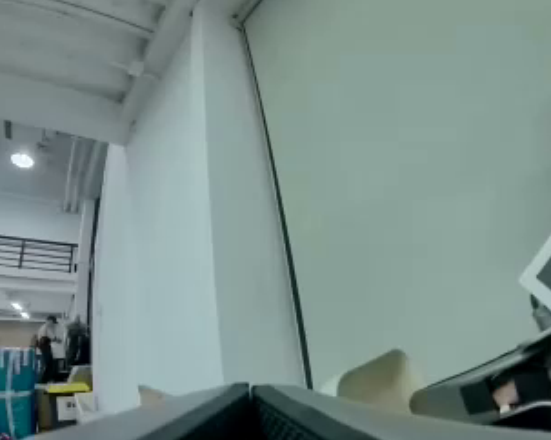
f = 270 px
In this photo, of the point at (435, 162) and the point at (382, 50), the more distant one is the point at (382, 50).
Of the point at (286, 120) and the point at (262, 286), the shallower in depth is the point at (262, 286).
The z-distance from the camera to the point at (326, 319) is 64.1 centimetres.
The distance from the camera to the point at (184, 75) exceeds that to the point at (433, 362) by 81.4 centimetres.
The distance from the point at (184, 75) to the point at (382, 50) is 97.2 centimetres.
